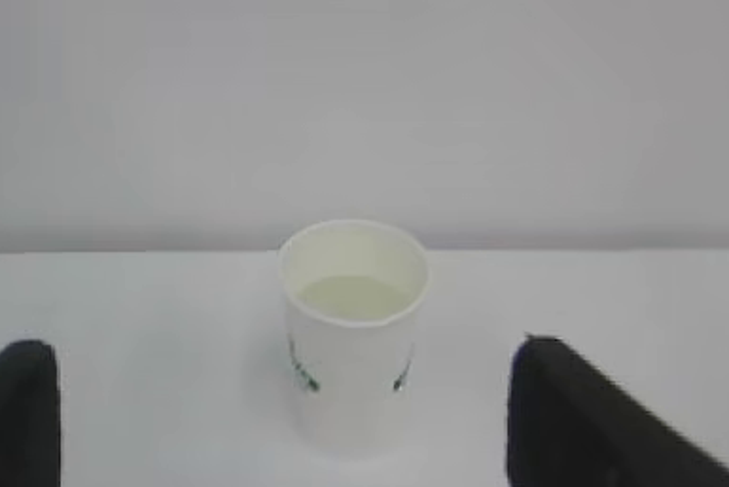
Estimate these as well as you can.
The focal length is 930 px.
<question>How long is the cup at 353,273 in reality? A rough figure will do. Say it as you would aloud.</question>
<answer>five inches</answer>
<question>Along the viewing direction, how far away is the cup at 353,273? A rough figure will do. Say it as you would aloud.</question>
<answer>twenty-one inches</answer>
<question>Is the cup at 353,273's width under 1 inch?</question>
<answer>no</answer>
